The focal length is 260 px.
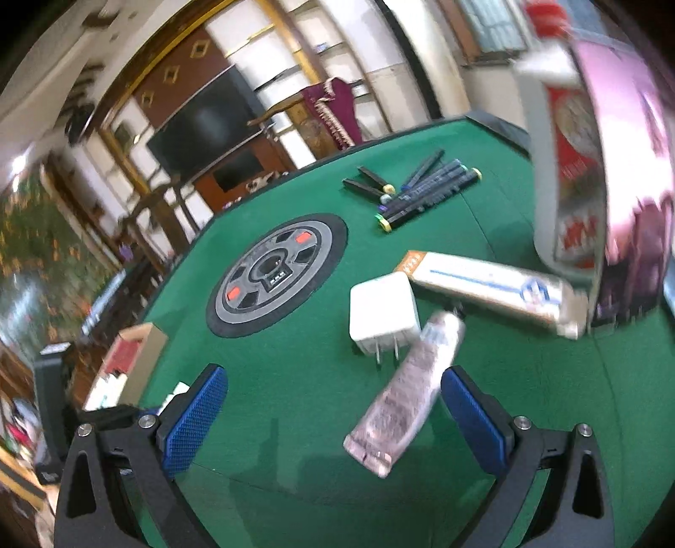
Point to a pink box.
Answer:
(625, 169)

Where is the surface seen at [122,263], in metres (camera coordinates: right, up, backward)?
(-2.848, 0.378, -2.620)

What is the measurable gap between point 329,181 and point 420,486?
1.678ft

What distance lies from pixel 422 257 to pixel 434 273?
0.02 metres

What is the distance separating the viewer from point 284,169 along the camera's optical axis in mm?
2175

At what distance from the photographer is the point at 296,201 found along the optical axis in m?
0.49

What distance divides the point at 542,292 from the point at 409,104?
7.595 feet

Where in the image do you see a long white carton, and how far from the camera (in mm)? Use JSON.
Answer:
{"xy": [490, 287], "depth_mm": 146}

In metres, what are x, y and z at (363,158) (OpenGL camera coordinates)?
(0.065, 0.291, -0.511)

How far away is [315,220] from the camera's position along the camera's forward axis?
382 millimetres

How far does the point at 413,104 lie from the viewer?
171.4cm

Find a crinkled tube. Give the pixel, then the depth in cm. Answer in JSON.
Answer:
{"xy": [405, 392], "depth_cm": 13.7}

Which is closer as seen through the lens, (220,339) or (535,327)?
(535,327)

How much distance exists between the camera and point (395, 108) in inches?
69.59

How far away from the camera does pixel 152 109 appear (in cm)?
159.5

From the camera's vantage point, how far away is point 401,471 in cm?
11.5

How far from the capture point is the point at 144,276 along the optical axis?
5.213ft

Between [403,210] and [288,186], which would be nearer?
[403,210]

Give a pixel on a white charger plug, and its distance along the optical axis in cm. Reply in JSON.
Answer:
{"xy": [382, 312], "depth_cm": 17.2}

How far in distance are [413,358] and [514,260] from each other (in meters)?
0.12

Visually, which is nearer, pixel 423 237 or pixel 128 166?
pixel 423 237
